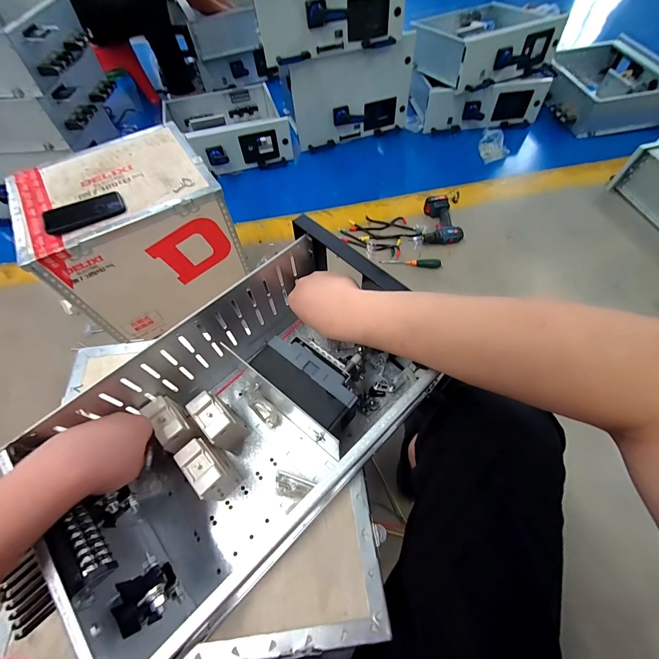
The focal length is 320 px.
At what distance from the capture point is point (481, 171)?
154.5cm

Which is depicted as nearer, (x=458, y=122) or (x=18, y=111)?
(x=18, y=111)

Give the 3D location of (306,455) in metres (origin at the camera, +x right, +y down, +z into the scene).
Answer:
(-0.032, 0.173, 0.443)

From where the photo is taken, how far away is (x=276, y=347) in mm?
403

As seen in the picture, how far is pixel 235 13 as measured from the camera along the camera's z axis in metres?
1.75

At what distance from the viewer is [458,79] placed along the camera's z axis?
1429 millimetres

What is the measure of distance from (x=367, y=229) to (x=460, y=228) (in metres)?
0.35

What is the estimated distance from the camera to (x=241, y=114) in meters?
1.75

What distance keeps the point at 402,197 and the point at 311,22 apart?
2.383 ft

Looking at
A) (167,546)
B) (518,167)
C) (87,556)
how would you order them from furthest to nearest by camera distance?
1. (518,167)
2. (167,546)
3. (87,556)

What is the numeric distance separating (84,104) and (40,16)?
24.6cm

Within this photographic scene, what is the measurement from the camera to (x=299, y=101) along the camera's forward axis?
1.44 m

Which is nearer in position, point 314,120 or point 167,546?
point 167,546

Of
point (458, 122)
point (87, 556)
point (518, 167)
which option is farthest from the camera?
point (518, 167)

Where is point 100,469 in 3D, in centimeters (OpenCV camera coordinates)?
(-20.6, 12.6, 28.8)

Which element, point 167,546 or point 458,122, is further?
point 458,122

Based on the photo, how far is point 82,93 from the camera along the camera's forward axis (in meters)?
1.26

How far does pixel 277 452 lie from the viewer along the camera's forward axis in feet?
1.48

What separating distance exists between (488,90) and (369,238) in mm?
966

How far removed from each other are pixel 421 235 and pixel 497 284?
33.7 centimetres

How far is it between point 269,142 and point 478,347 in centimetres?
161.9

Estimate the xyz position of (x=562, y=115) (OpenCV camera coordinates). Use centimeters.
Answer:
(114.3, -104.9, 157.5)

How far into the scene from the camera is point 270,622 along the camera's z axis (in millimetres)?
365
